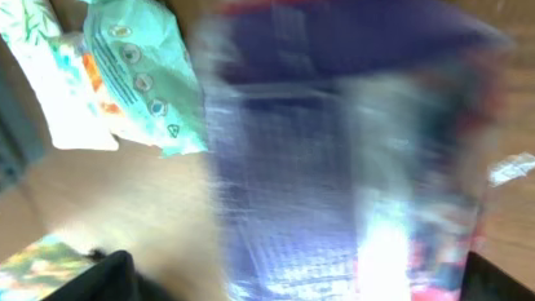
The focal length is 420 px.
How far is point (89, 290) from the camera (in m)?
0.073
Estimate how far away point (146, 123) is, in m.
0.265
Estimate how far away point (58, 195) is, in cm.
76.1
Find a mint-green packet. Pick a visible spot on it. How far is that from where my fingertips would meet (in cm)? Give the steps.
Where the fingertips would meet: pixel (286, 275), depth: about 9.5 cm
Mint-green packet: pixel (131, 27), depth: about 23.8 cm
Ahead = object depth - fingertip depth = 23.8 - 9.5 = 14.3 cm
Right of the fingertips: about -8.9 cm
Down from the fingertips: about -8.8 cm
Distance = sqrt(ahead^2 + right^2 + down^2) = sqrt(14.3^2 + (-8.9)^2 + (-8.8)^2) = 19.0 cm
